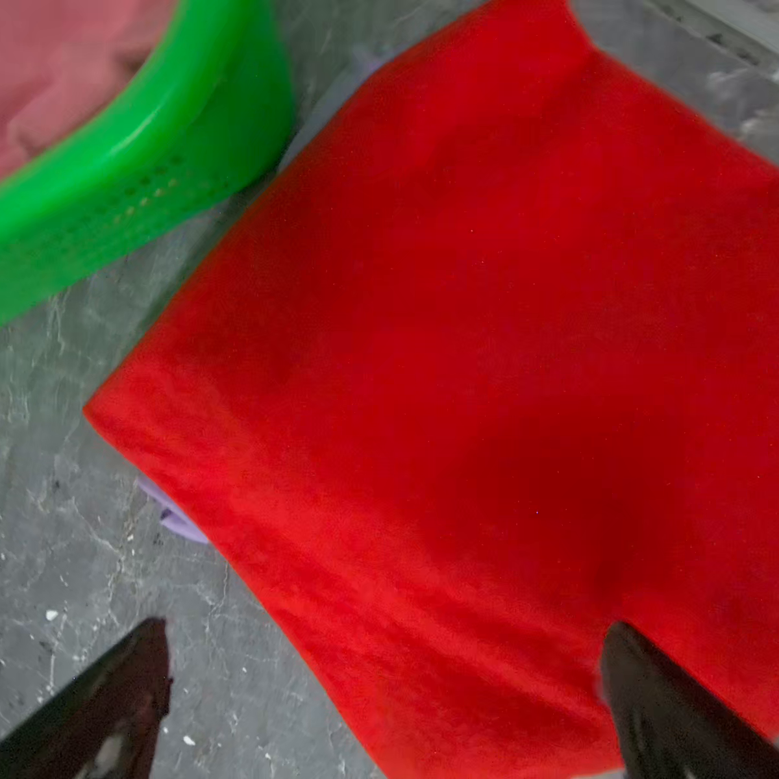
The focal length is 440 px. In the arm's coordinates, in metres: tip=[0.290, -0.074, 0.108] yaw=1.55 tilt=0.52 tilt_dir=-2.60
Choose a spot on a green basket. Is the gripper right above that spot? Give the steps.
Green basket: at (139, 155)
Where the gripper would land: (432, 545)
Offset right in the picture ≈ -0.065 m
Offset up in the picture ≈ 0.106 m
Picture right, in the arm's axes = (cos(yaw), sin(yaw)) = (cos(1.55), sin(1.55)) = (0.021, 1.000)
Picture up, in the arm's axes = (-sin(yaw), cos(yaw)) = (-1.000, 0.021)
Move = offset right × picture right + offset up × picture up = -0.065 × (0.021, 1.000) + 0.106 × (-1.000, 0.021) = (-0.107, -0.063) m
New position = tip + move = (0.290, -0.074) + (-0.107, -0.063) = (0.183, -0.137) m
Distance to move = √((-0.107)² + (-0.063)²) = 0.124 m
Lined up (within 0.02 m)? 0.124 ≥ 0.02, so no
